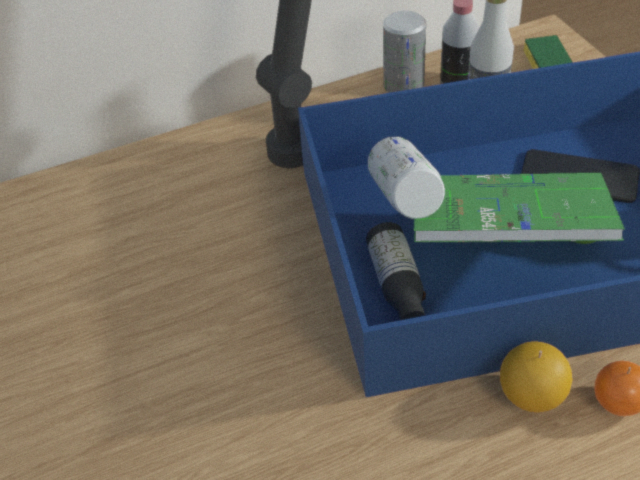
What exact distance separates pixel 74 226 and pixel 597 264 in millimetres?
712

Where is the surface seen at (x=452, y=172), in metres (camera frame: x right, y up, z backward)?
(0.191, 0.097, -1.258)

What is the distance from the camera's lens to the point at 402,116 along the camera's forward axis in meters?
1.231

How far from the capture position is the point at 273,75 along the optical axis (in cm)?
119.3

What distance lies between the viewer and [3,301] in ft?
3.741

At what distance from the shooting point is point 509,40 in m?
1.217

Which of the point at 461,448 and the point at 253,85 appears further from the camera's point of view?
the point at 253,85

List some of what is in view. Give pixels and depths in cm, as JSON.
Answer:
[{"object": "sponge", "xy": [546, 51], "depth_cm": 141.9}]

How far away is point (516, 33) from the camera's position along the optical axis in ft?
4.932

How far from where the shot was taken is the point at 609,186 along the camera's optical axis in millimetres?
1207

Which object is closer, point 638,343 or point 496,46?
point 638,343

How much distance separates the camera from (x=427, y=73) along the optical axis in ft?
4.715

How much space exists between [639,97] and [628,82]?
0.039 metres

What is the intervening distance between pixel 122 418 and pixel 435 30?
0.951m

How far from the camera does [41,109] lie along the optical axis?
1388 mm

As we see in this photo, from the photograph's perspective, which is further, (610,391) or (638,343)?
(638,343)

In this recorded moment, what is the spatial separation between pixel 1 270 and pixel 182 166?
0.983 ft

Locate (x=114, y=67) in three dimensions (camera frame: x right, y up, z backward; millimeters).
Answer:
(-327, 275, -1391)
